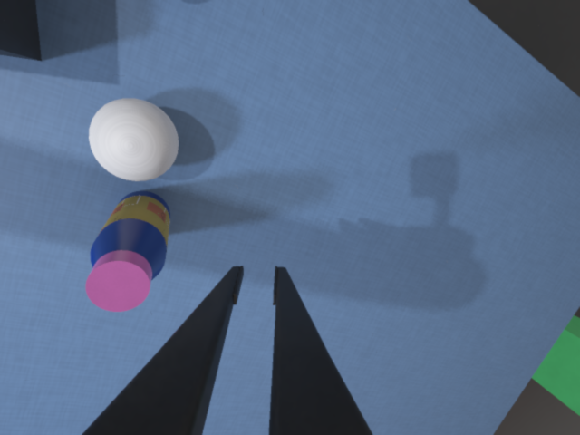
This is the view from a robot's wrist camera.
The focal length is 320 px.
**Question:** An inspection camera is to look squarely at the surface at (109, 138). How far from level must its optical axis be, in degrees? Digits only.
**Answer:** 64

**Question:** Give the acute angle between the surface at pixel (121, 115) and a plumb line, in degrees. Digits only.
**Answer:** 49

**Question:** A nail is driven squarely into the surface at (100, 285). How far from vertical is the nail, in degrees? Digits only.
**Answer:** 0

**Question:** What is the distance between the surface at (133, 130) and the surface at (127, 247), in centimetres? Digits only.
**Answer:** 8

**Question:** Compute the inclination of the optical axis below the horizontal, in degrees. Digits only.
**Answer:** 64

